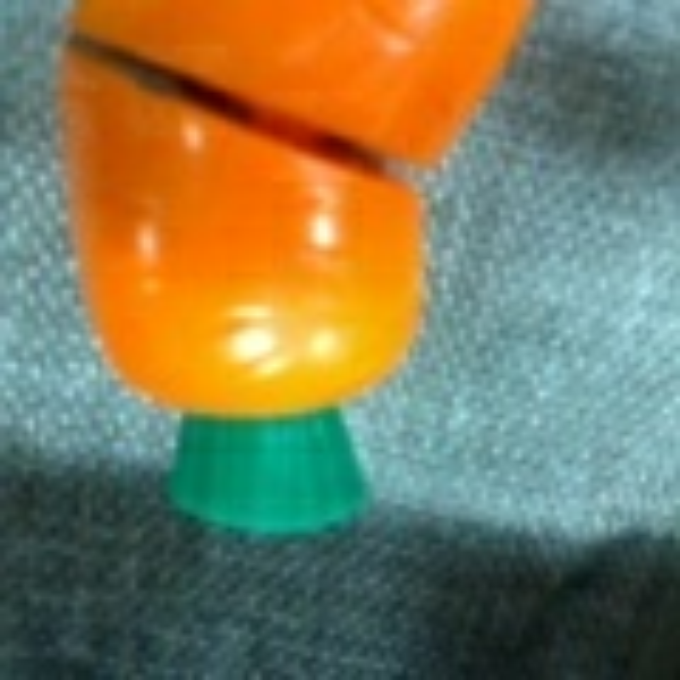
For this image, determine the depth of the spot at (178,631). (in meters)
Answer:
Roughly 0.117 m.
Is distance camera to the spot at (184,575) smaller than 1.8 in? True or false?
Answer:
False.
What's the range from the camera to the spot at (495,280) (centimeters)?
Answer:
Roughly 10.6 cm.
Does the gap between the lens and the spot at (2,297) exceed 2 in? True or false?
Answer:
True.
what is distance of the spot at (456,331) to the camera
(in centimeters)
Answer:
Roughly 10.8 cm.
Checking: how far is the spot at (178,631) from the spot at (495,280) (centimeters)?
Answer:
Roughly 6.3 cm.
